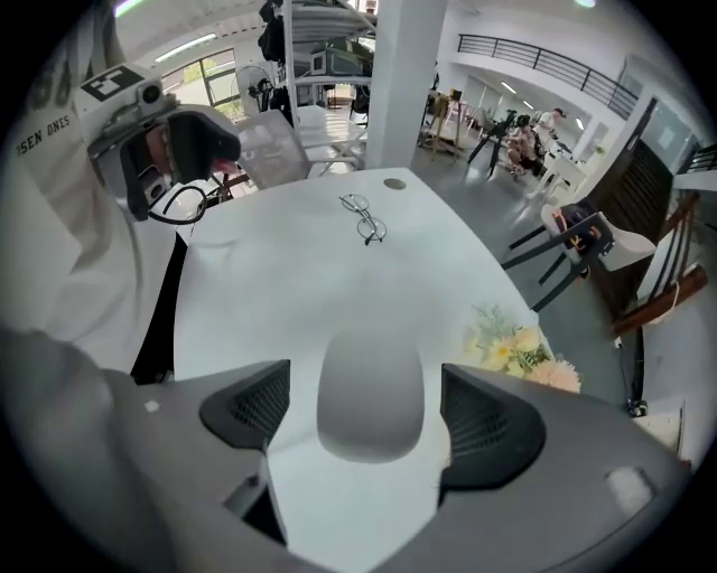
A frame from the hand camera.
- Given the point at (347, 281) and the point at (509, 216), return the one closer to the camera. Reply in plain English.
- The point at (347, 281) sits closer.
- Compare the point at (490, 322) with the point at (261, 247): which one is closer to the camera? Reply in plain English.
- It's the point at (490, 322).
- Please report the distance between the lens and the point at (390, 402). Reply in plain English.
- I'd estimate 6.9 inches.
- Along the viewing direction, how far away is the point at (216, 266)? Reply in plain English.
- Roughly 9.6 inches from the viewpoint.
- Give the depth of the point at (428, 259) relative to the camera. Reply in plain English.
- I'd estimate 11.0 inches.
